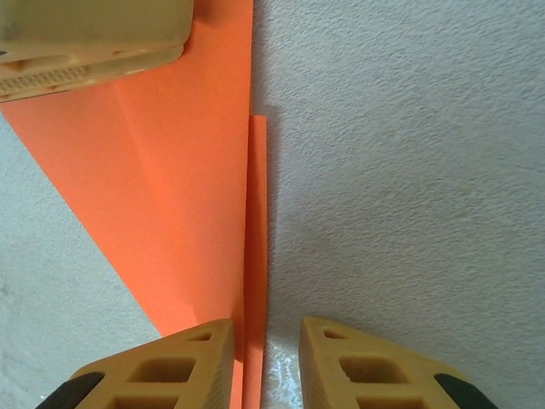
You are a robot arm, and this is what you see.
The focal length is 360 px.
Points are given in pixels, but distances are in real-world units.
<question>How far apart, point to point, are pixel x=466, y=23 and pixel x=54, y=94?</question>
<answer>11.0 centimetres.</answer>
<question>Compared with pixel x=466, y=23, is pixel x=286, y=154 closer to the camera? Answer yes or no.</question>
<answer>No.</answer>
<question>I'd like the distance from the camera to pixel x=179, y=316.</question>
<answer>11.1 centimetres.</answer>
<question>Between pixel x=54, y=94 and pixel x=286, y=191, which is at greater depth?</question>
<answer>Pixel x=54, y=94.</answer>
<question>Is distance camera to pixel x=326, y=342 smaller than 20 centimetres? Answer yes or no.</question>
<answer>Yes.</answer>
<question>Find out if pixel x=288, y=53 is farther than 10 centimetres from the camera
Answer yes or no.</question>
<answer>No.</answer>
